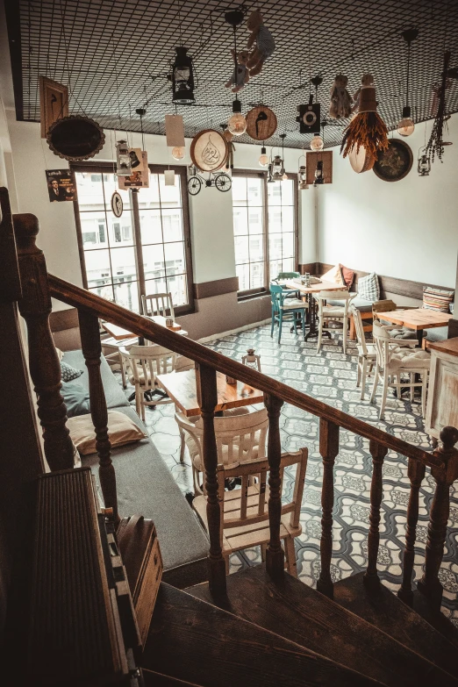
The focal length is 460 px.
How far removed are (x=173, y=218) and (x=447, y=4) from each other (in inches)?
198

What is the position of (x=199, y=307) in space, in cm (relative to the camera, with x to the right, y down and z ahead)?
(-51, -63, 800)

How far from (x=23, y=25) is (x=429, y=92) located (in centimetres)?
455

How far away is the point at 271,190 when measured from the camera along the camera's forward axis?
29.4 feet

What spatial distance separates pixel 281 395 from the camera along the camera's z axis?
135 centimetres

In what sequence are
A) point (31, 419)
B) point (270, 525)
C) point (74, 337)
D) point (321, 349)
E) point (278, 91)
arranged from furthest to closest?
1. point (321, 349)
2. point (74, 337)
3. point (278, 91)
4. point (270, 525)
5. point (31, 419)

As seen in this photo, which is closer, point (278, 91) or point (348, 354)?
point (278, 91)

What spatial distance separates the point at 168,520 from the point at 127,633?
1898 mm

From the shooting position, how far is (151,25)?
318cm

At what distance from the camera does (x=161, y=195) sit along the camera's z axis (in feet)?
24.0

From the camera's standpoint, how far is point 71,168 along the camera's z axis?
619 centimetres

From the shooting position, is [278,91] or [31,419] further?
[278,91]

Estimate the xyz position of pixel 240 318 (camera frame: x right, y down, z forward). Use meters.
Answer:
(0.23, -0.49, 8.74)

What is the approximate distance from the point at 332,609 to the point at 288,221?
8.67 metres

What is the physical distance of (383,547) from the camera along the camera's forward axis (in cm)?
305

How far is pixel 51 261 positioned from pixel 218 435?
14.5 ft

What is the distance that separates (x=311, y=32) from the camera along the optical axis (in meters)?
3.47

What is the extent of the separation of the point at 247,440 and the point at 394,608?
132cm

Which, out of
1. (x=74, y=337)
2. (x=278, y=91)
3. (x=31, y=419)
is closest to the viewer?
(x=31, y=419)

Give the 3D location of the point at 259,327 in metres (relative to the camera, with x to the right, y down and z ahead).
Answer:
(0.59, -0.31, 8.98)

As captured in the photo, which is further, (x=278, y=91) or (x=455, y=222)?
(x=455, y=222)

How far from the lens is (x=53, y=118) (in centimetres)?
313

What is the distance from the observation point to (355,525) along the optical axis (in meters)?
3.28
